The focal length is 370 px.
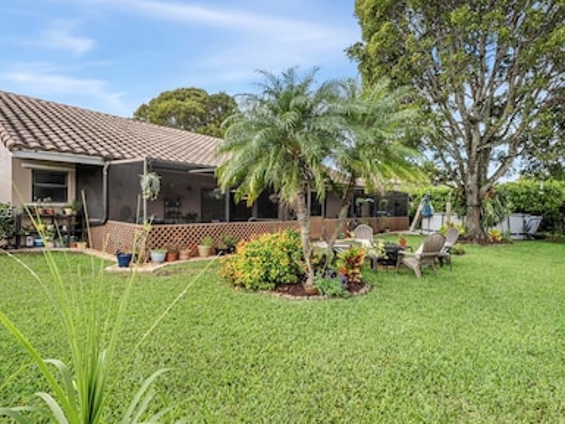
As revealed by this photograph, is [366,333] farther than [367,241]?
No

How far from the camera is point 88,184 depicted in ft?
43.9

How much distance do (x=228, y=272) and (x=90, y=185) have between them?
7756 millimetres

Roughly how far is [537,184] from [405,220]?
7.32 m

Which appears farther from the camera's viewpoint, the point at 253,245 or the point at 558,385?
the point at 253,245

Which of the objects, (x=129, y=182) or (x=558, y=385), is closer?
(x=558, y=385)

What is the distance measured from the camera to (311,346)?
4.83m

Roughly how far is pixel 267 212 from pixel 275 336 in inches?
505

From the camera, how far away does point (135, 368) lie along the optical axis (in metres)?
4.25

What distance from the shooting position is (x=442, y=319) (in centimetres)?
591

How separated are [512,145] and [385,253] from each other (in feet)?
29.8

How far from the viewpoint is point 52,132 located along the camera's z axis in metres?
12.7

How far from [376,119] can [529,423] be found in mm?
6025

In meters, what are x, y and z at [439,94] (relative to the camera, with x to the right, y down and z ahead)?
(6.60, -4.90, 15.36)

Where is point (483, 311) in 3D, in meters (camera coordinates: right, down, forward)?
(3.48, 1.73, 6.29)

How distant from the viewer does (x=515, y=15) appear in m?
13.0

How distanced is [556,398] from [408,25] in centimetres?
1476

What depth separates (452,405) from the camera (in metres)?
3.46

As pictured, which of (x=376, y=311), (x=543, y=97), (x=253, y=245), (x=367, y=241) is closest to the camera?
(x=376, y=311)

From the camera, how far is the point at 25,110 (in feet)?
45.6

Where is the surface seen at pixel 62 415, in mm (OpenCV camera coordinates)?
(-925, 862, 1597)

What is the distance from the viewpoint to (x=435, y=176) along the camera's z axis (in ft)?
56.1

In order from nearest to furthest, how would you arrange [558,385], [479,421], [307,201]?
[479,421], [558,385], [307,201]
